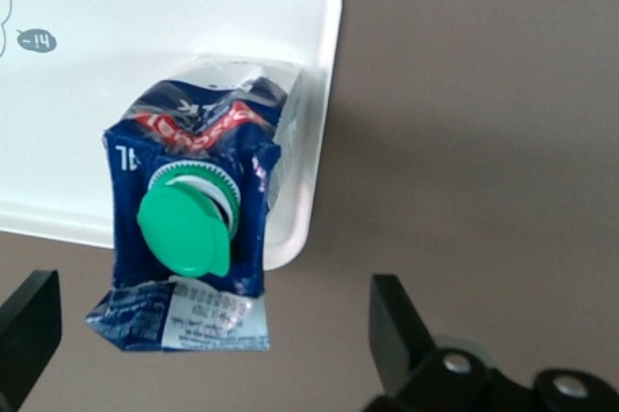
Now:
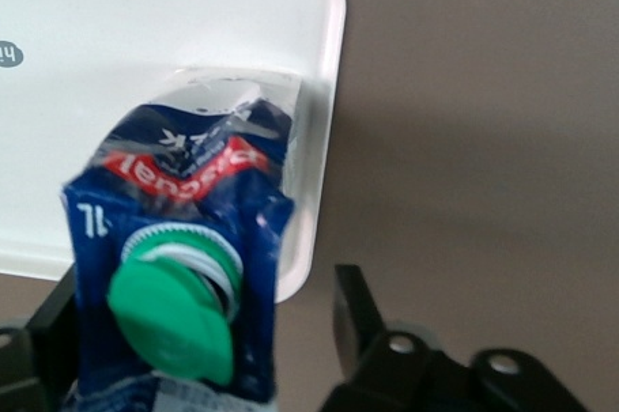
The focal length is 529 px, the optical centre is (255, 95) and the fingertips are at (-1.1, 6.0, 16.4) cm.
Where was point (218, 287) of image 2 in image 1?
[221, 207]
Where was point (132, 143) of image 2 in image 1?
[155, 107]
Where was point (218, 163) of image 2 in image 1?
[224, 121]
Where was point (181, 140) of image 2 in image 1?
[195, 108]
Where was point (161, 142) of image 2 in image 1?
[178, 108]
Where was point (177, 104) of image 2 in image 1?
[192, 80]
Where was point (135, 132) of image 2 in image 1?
[157, 100]
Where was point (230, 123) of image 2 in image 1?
[235, 93]
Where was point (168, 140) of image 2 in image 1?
[184, 108]
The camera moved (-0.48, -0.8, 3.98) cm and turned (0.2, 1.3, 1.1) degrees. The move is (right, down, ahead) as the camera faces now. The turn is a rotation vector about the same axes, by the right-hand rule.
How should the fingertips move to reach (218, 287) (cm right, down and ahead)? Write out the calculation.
In image 1: (221, 207)
Lens distortion: small
Corrected for the turn = (221, 207) rotated by (-0.2, -1.3, -1.1) degrees = (211, 210)
Parallax in y = 210 - 287 = -77 px
Pixels from centre = 210 - 95 = 115 px
Depth = (focal length * move down - pixels from centre * move ahead) / parallax = (529 * (-0.8) - 115 * 3.98) / (-77) = (-423.2 - 457.7) / (-77) = -880.9 / (-77) = 11.4 cm
Right of the camera = (x - centre x) * depth / focal length = (218 - 255) * 11.4 / 529 = -0.8 cm
Down from the camera = (y - centre y) * depth / focal length = (287 - 95) * 11.4 / 529 = 4.1 cm
From the fingertips = (right, down, depth) - fingertips = (-0.8, 4.1, 11.4) - (-1.1, 6.0, 16.4) = (0.3, -1.9, -5.0) cm
Is that point where the fingertips would close? no
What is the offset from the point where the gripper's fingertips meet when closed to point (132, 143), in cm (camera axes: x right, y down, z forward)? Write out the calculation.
In image 1: (155, 107)
Lens distortion: small
Corrected for the turn = (155, 107) rotated by (-0.2, -1.3, -1.1) degrees = (143, 111)
Parallax in y = 111 - 143 = -32 px
Pixels from centre = 111 - 95 = 16 px
Depth = (focal length * move down - pixels from centre * move ahead) / parallax = (529 * (-0.8) - 16 * 3.98) / (-32) = (-423.2 - 63.68) / (-32) = -486.88 / (-32) = 15.2 cm
Right of the camera = (x - centre x) * depth / focal length = (132 - 255) * 15.2 / 529 = -3.5 cm
Down from the camera = (y - centre y) * depth / focal length = (143 - 95) * 15.2 / 529 = 1.4 cm
From the fingertips = (right, down, depth) - fingertips = (-3.5, 1.4, 15.2) - (-1.1, 6.0, 16.4) = (-2.4, -4.6, -1.2) cm
Is that point where the fingertips would close? no
